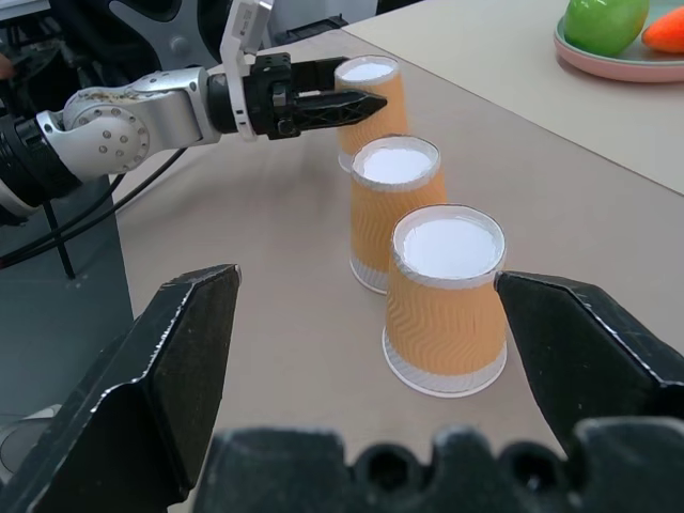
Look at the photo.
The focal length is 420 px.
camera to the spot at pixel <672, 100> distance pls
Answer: Approx. 0.406 m.
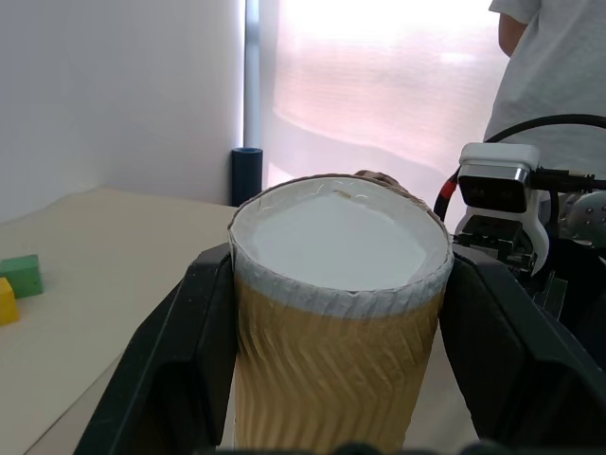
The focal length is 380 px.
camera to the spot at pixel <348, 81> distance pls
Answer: Approx. 1.124 m.
